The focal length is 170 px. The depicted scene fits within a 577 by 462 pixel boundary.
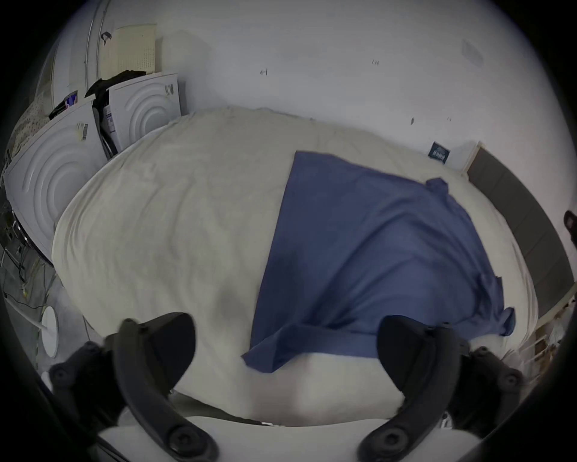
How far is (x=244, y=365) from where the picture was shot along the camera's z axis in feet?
0.449

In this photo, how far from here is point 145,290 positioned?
16.4 cm

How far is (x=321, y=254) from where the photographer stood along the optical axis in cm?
23.5

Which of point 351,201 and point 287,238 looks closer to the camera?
point 287,238

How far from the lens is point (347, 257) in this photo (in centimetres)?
23.6

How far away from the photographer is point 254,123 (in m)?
0.613

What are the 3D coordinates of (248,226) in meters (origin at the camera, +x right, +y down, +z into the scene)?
(-0.062, -0.009, 0.255)

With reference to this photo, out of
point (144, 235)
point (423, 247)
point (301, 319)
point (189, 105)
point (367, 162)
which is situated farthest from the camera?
point (189, 105)

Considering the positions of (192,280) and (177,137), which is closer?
(192,280)

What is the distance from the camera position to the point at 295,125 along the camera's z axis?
0.648 meters

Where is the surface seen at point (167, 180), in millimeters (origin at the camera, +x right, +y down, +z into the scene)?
(-272, -115, 311)

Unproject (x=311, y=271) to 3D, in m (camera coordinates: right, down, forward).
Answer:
(0.029, 0.051, 0.216)

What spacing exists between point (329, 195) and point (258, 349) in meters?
0.285

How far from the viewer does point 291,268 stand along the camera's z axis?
21.6 centimetres

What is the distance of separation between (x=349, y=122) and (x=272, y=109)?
0.502 metres

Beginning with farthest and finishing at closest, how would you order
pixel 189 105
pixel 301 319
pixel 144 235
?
1. pixel 189 105
2. pixel 144 235
3. pixel 301 319

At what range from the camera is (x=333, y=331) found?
0.529 ft

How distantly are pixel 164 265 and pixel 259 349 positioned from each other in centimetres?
16.8

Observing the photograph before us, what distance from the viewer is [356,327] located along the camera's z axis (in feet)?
0.557

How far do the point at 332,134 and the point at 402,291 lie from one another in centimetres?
65.0

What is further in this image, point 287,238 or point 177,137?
point 177,137

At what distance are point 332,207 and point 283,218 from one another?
9.5cm

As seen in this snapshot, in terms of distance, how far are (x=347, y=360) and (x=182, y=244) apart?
26.3 cm
